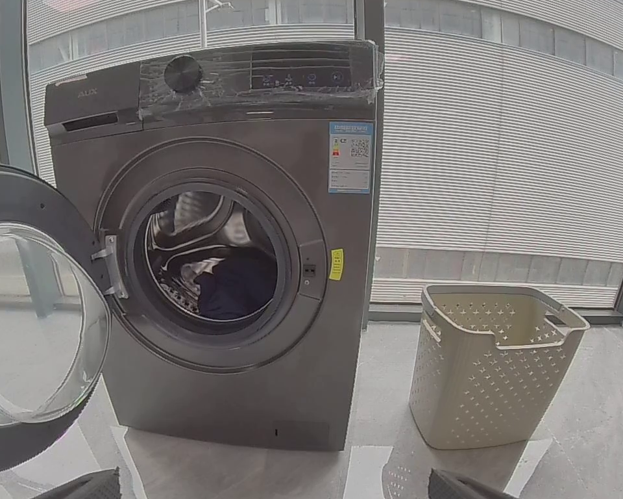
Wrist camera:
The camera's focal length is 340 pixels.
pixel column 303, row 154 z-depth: 53.0 cm
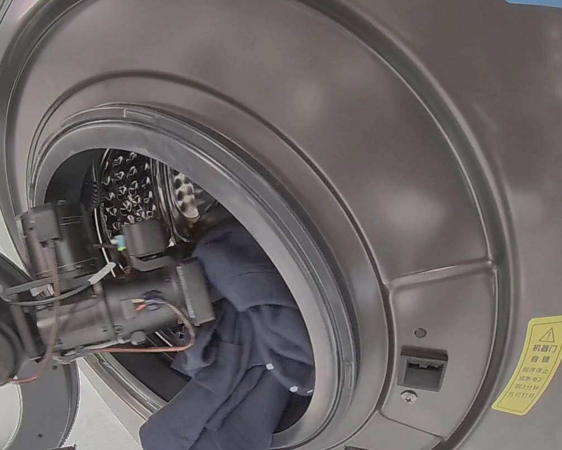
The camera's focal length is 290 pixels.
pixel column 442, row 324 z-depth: 11.5 cm
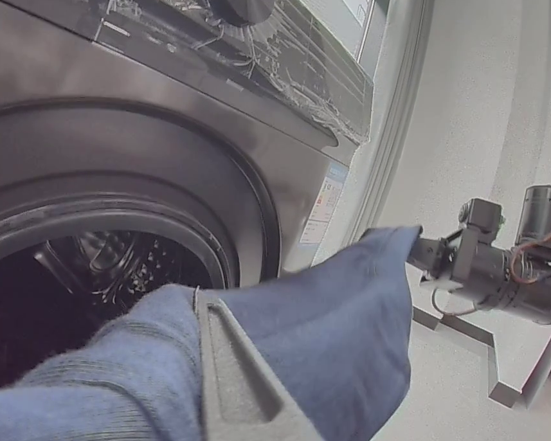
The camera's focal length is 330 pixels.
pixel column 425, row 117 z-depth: 237.8 cm
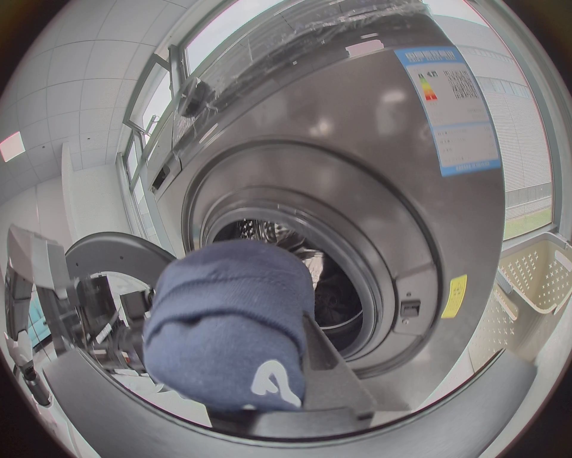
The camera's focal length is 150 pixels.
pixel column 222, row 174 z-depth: 19.3 cm
